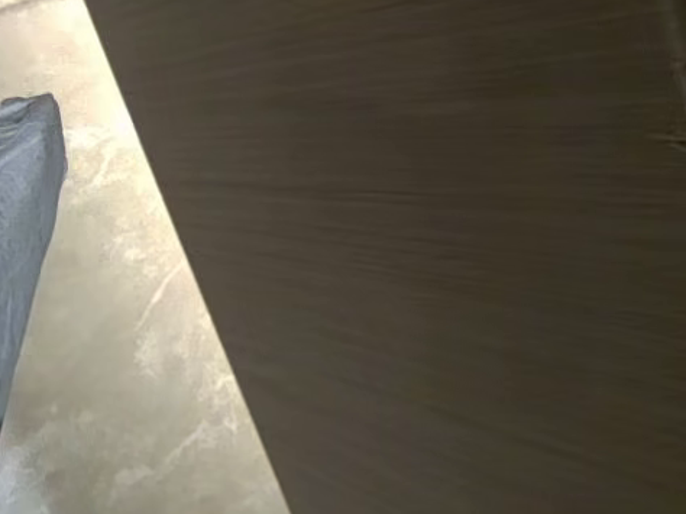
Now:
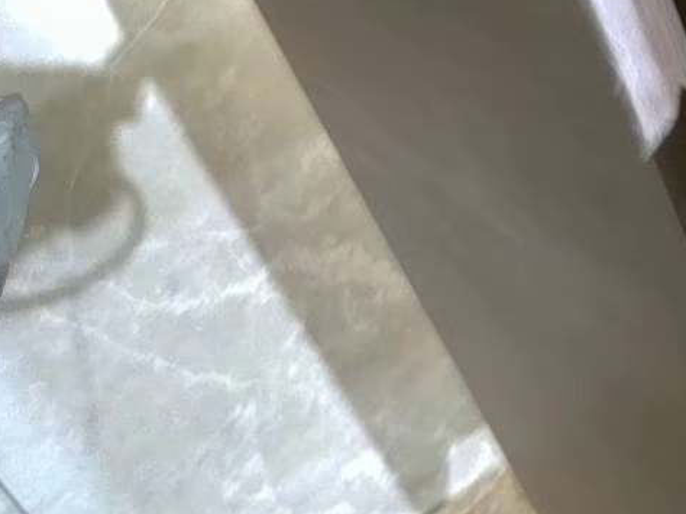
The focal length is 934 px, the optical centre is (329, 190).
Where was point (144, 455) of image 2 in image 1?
out of view
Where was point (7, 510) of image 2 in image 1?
out of view
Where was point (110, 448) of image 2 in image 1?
out of view
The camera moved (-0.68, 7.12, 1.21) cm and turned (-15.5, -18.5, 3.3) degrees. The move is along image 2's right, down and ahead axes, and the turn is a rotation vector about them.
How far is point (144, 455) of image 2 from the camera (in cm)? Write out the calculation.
Match in image 1: out of view, so can't triangulate
Depth ≈ 53.0 cm
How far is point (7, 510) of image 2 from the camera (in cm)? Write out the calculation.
Match in image 1: out of view, so can't triangulate
Depth ≈ 51.5 cm
